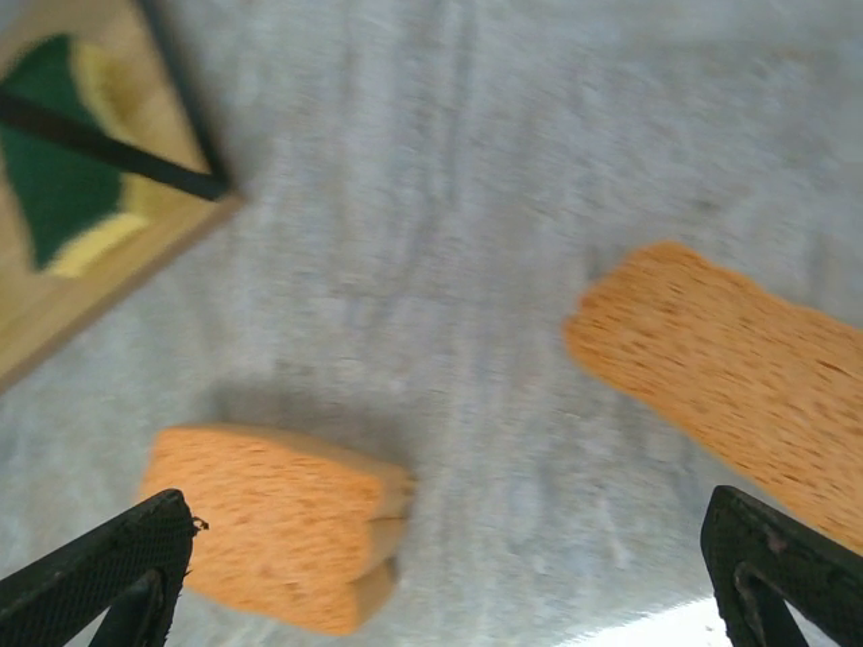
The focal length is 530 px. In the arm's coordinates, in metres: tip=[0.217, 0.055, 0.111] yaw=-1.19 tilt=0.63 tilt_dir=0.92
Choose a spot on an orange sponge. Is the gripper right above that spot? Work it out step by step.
Orange sponge: pixel (301, 511)
Going straight down, the gripper lands at: (549, 438)
Offset right in the image ≈ -0.085 m
Offset up in the image ≈ -0.026 m
Image right, in the arm's axes = (cos(yaw), sin(yaw)) = (cos(-1.19), sin(-1.19)) = (0.372, -0.928)
Image up, in the arm's axes = (-sin(yaw), cos(yaw)) = (0.928, 0.372)
Move = offset right × image right + offset up × image up = -0.085 × (0.372, -0.928) + (-0.026) × (0.928, 0.372) = (-0.056, 0.069) m
Goal = tip + move = (0.217, 0.055) + (-0.056, 0.069) = (0.161, 0.124) m
Length of the move = √((-0.056)² + 0.069²) = 0.089 m
Lined up (within 0.02 m)? 0.089 ≥ 0.02, so no
